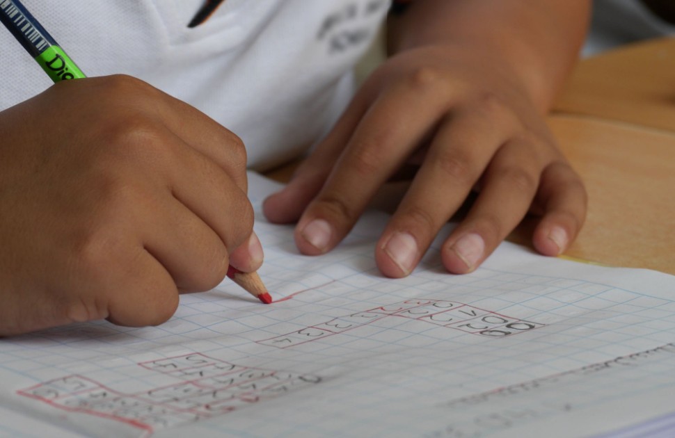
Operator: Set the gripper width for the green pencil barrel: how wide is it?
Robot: 0.7 centimetres
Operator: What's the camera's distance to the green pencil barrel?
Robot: 26.3 centimetres
